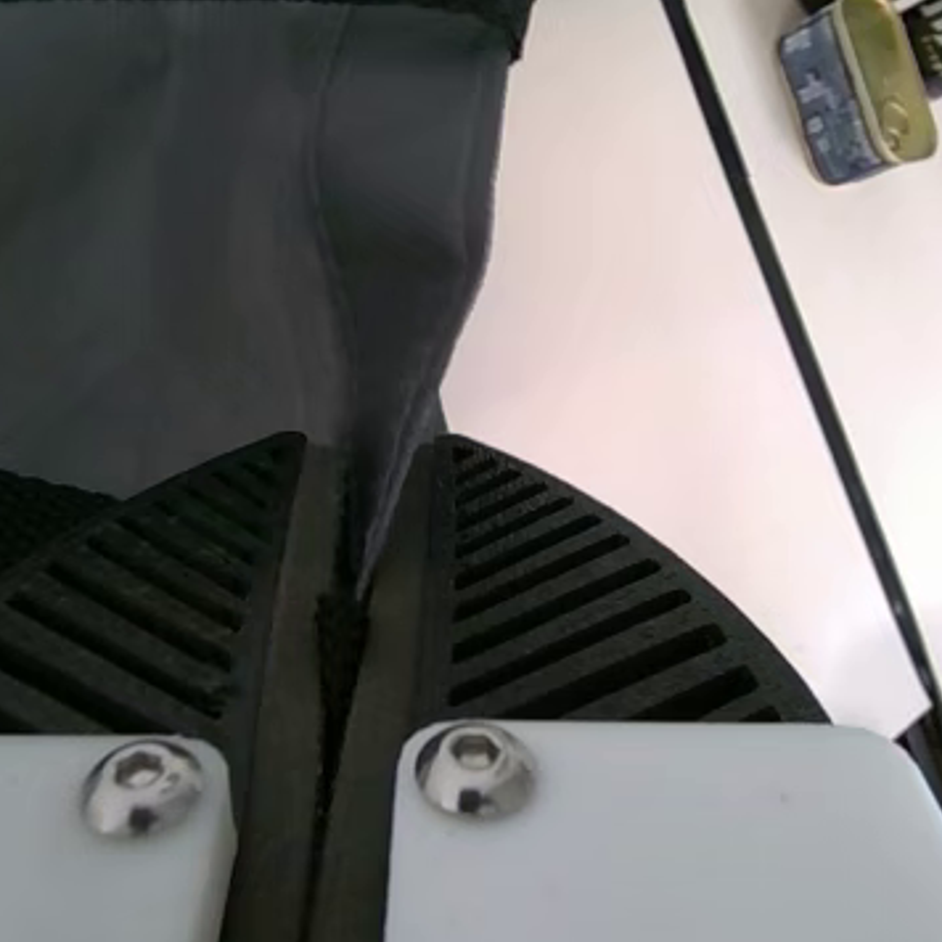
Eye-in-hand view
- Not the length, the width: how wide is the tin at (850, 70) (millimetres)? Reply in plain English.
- The span of the tin at (850, 70) from edge to edge is 68 millimetres.
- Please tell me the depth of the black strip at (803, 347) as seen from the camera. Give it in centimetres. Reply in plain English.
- The black strip at (803, 347) lies at roughly 55.9 centimetres from the camera.
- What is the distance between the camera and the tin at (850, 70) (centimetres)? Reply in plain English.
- Looking through the camera, the tin at (850, 70) is about 55.2 centimetres away.
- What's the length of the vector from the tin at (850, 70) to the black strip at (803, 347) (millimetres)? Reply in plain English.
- A string stretched from the tin at (850, 70) to the black strip at (803, 347) would measure 151 millimetres.
